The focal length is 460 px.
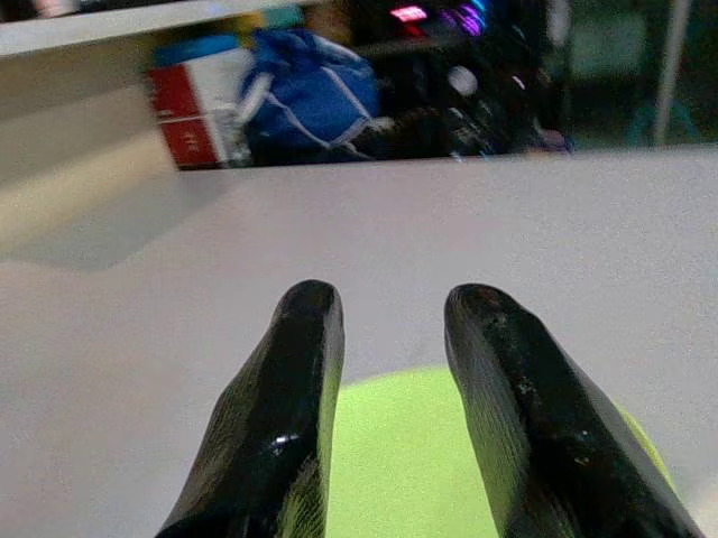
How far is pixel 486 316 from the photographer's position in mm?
81

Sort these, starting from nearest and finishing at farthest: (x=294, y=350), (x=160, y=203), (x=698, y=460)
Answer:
(x=294, y=350), (x=698, y=460), (x=160, y=203)

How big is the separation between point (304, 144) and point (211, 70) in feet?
0.86

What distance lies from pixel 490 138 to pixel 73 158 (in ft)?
2.75

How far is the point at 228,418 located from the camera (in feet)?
0.21

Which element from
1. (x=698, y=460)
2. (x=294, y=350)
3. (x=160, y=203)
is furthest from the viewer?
(x=160, y=203)

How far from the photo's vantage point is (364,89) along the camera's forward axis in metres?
0.94

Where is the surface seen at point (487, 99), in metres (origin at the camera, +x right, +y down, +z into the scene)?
(0.278, -0.356, 0.984)

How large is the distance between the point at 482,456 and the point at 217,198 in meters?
0.77

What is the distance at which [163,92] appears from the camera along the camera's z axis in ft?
3.08

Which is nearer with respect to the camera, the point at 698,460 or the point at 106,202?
the point at 698,460

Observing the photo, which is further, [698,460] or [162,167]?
[162,167]

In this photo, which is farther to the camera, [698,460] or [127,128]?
[127,128]

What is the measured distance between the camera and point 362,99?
937mm

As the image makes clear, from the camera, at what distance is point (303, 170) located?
2.723ft

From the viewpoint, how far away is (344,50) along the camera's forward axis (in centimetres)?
95.1

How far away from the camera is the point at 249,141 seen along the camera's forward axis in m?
0.94

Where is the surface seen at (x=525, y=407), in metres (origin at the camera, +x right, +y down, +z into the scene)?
(0.023, 0.020, 0.063)

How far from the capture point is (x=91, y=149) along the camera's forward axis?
88.9 cm

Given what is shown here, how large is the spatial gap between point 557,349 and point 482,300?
0.02 metres

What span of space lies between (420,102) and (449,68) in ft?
0.30

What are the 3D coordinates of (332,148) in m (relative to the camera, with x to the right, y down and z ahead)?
(-0.053, -0.228, 0.901)
